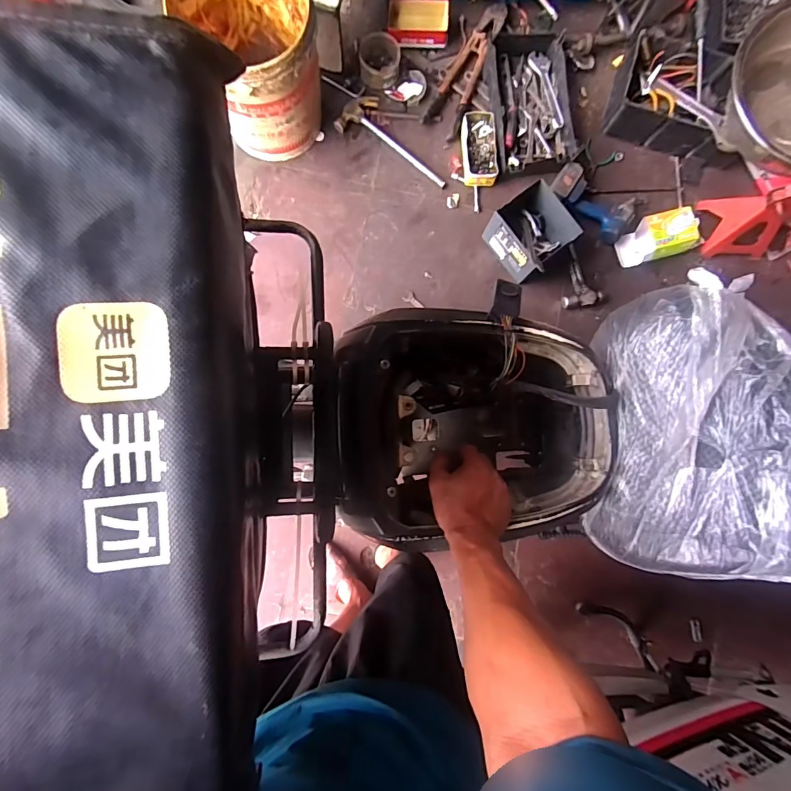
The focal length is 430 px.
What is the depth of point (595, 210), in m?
1.190
